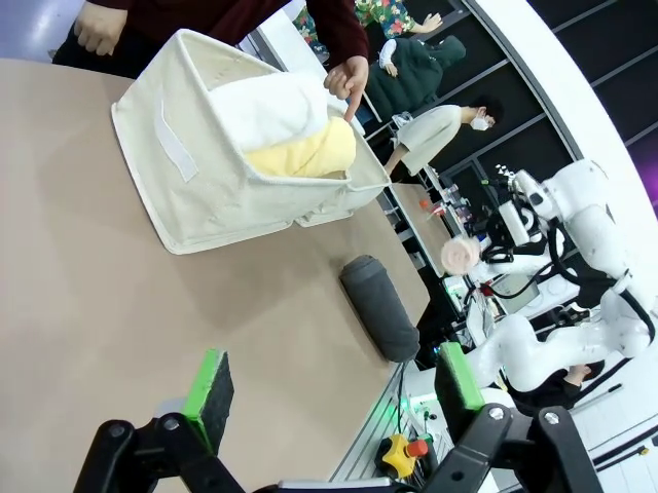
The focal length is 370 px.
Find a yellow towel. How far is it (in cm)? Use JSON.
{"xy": [325, 153], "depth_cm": 50.4}
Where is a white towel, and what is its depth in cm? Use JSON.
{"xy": [265, 112], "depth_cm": 39.2}
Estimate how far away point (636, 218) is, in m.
3.014
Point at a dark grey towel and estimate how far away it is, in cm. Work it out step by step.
Location: (364, 277)
Edge pixels: (355, 260), (407, 359)
Size in pixels = sqrt((407 - 355)**2 + (359 - 260)**2) = 112 px
Actual size ~ 20.2 cm
Depth = focal length * actual size / size in pixels = 370 * 20.2 / 112 = 66.7 cm
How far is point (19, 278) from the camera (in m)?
0.217
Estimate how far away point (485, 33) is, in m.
3.460
